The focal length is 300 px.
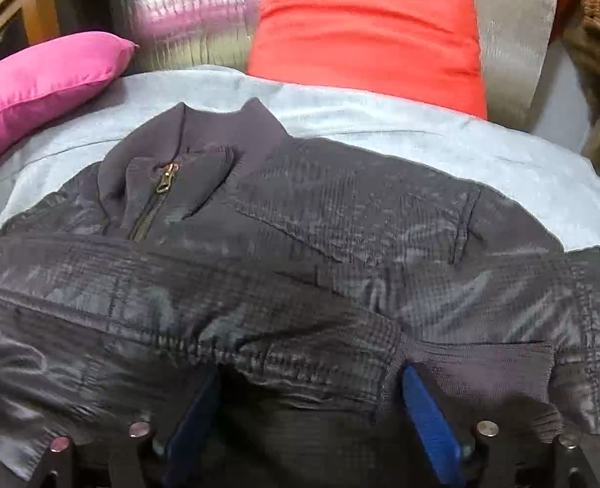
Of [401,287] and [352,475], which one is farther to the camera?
[401,287]

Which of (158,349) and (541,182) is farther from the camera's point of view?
(541,182)

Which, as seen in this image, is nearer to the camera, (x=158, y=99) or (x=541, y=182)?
(x=541, y=182)

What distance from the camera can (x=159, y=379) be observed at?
0.331ft

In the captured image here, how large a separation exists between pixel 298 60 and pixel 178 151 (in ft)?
0.917

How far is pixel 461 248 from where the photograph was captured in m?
0.145

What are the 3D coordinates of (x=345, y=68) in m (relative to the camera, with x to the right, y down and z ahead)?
(0.063, -0.258, 0.389)

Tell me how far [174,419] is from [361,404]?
67 millimetres

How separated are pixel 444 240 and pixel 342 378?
0.303 feet

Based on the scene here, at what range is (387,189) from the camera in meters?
0.174

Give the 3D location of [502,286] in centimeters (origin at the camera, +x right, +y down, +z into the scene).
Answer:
(9.5, 1.7, 12.0)

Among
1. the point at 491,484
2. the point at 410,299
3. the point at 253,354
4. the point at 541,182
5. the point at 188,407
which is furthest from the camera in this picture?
the point at 541,182

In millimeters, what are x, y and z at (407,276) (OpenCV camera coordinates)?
(50, 15, 136)

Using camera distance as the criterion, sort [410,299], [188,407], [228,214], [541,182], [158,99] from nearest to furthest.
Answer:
[188,407] → [410,299] → [228,214] → [541,182] → [158,99]

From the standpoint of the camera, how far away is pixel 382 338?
111mm

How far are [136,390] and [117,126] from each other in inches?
10.71

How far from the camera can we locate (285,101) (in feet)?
1.078

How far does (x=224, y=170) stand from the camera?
204mm

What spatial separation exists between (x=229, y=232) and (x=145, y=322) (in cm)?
6.9

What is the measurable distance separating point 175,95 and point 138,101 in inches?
1.68

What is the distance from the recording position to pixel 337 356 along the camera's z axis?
0.343ft

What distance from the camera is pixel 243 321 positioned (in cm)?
10.7

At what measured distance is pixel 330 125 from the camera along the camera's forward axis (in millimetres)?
295
